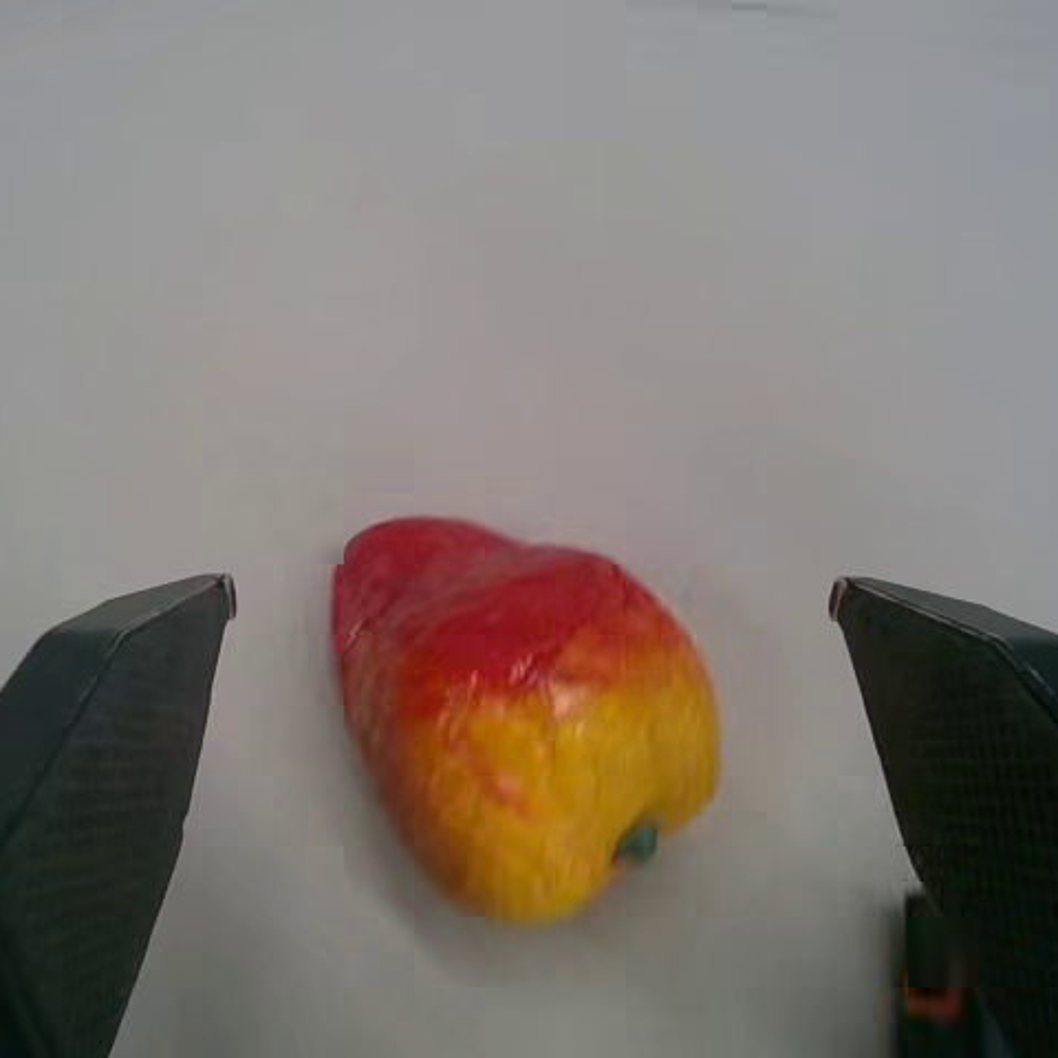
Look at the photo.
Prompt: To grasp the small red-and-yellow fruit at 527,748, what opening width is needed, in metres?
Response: 0.055

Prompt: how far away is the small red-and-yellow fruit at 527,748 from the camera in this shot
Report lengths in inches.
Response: 4.8

